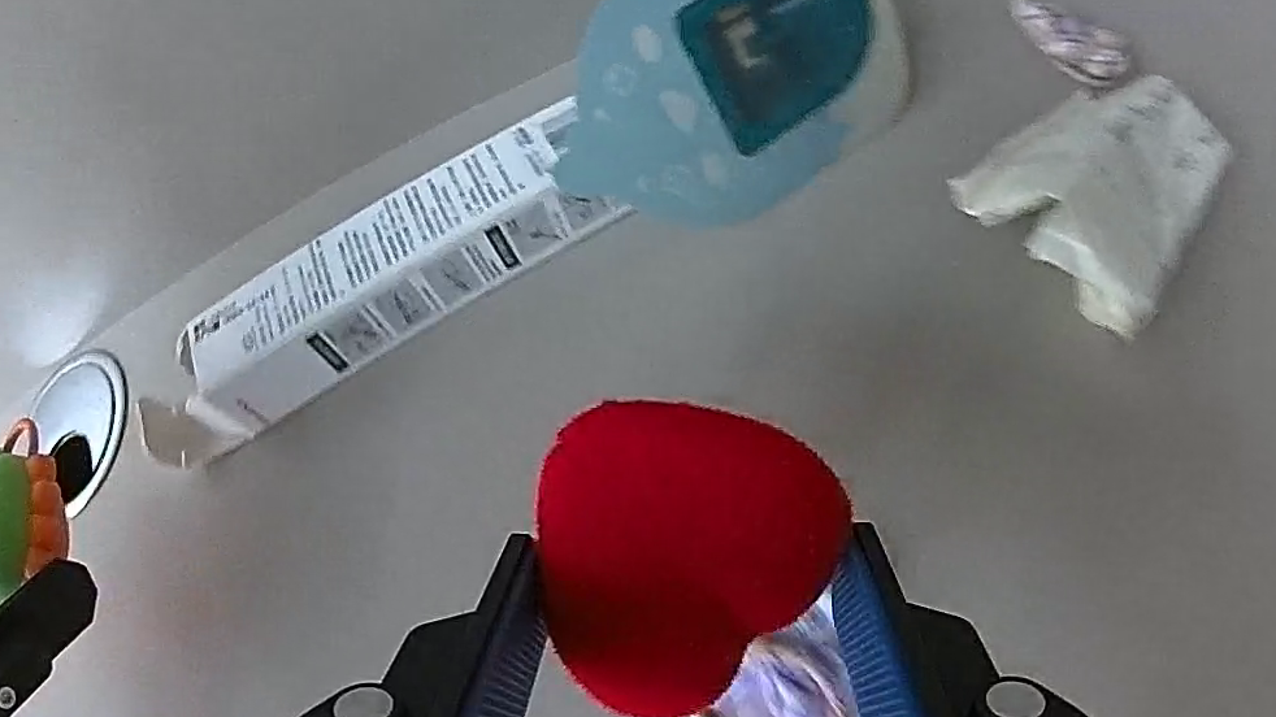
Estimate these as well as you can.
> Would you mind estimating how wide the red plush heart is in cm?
4.5 centimetres
